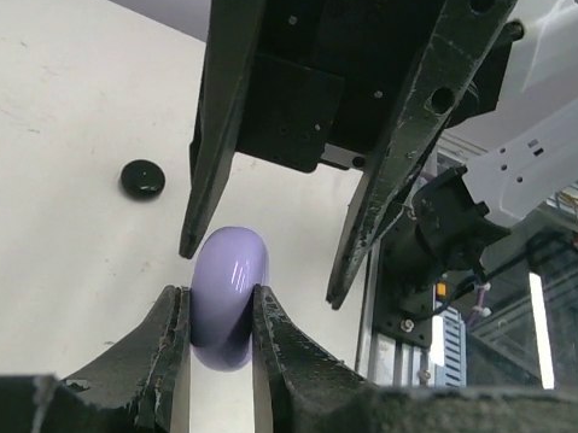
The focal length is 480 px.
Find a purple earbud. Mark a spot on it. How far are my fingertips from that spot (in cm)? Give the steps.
Where the fingertips would meet: pixel (224, 297), depth ~ 14.9 cm
Purple earbud: pixel (232, 259), depth ~ 14.7 cm
Forward = object depth - fingertip depth = 14.7 - 14.9 = -0.2 cm
Right of the fingertips ~ 0.3 cm
Down from the fingertips ~ -1.2 cm
Distance = sqrt(forward**2 + right**2 + down**2) = sqrt((-0.2)**2 + 0.3**2 + (-1.2)**2) = 1.3 cm
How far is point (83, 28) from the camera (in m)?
0.649
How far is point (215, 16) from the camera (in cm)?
16.9
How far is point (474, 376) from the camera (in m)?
0.524
